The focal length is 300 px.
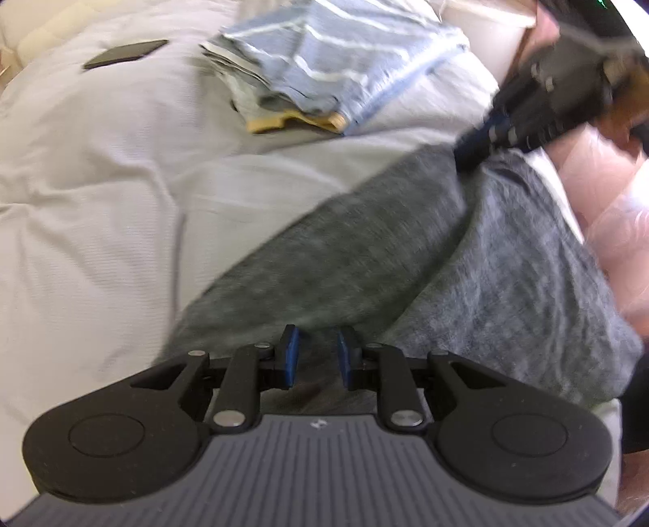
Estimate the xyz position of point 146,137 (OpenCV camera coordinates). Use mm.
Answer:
(-205, -150, 302)

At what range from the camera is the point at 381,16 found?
0.30m

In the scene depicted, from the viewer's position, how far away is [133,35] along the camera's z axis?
0.35m

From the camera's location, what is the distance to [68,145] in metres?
0.30

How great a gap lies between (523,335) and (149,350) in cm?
26.2

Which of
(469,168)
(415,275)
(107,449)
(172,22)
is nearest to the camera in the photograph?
(107,449)

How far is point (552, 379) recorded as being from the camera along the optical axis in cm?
13.5

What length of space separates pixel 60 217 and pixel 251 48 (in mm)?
308

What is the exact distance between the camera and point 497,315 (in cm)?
13.6

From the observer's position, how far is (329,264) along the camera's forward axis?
5.64 inches

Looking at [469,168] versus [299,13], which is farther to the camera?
[299,13]

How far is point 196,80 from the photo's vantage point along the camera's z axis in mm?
322

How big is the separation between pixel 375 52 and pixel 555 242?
0.826ft

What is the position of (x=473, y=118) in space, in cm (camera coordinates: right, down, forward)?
(14.8, -13.9, 24.4)

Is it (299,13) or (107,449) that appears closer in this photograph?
(107,449)

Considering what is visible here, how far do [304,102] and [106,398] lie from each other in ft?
0.88

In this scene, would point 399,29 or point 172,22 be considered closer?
point 399,29

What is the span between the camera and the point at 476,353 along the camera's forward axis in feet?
0.40

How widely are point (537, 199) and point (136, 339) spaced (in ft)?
1.05

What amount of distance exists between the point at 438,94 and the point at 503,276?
0.21 metres

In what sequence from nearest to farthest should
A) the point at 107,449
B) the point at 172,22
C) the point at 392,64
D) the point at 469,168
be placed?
the point at 107,449 → the point at 469,168 → the point at 392,64 → the point at 172,22

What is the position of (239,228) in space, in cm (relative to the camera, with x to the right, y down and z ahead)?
(-6.2, -2.7, 23.4)

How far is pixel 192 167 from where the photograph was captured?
0.28 m
